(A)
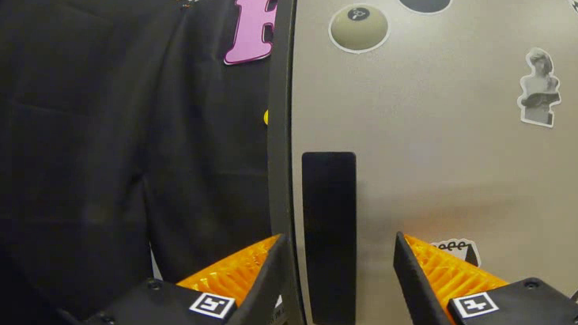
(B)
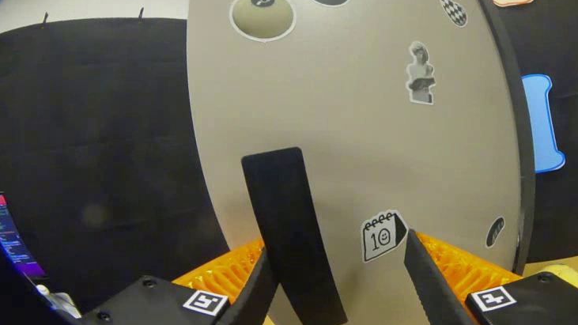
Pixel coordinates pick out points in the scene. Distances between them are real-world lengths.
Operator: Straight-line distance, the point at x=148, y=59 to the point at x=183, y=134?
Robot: My estimate is 41.6 centimetres.
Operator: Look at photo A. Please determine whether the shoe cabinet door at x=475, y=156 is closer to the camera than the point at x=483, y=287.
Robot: no
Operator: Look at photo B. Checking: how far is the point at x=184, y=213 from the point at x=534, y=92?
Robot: My estimate is 121.6 centimetres.
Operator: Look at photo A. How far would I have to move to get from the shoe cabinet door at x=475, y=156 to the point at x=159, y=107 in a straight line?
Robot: Around 100.3 centimetres, point to point.
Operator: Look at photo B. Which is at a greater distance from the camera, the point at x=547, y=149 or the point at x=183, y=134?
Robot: The point at x=183, y=134 is more distant.
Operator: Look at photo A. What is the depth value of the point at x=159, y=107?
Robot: Roughly 88.8 centimetres from the viewpoint.
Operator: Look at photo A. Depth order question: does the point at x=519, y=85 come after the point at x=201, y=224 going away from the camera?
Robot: no
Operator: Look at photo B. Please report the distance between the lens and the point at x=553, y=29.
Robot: About 28.1 centimetres.
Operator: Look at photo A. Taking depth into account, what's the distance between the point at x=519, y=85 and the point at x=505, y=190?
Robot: Around 8.7 centimetres.
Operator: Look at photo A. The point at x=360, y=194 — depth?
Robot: The depth is 16.2 centimetres.
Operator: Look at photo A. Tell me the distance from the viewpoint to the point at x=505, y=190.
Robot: The depth is 12.4 centimetres.
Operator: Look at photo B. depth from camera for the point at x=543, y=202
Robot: Maybe 40.7 centimetres.
